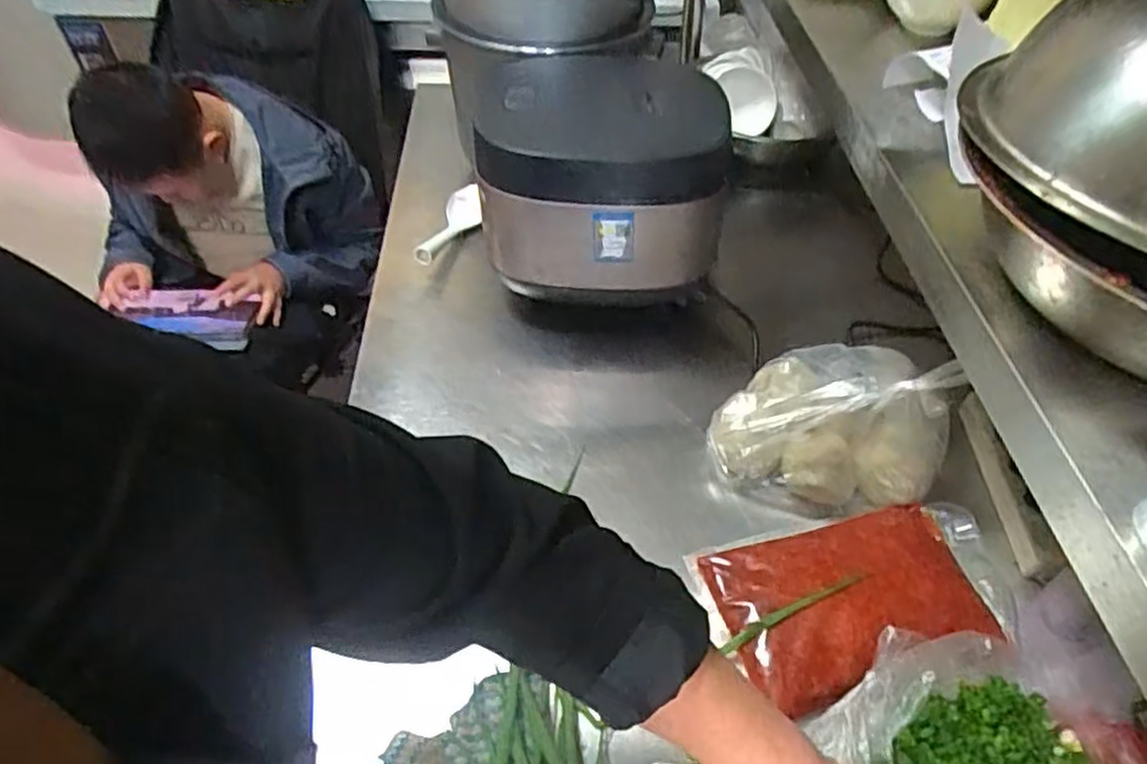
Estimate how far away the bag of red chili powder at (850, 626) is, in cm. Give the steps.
Endpoints: (736, 658), (989, 561)
Actual size ≈ 25.5 cm
Apparent size = √((989 − 736)² + (658 − 561)²) = 271 px
Focal length ≈ 730 px
Depth = focal length × actual size / apparent size = 730 × 25.5 / 271 = 68.7 cm
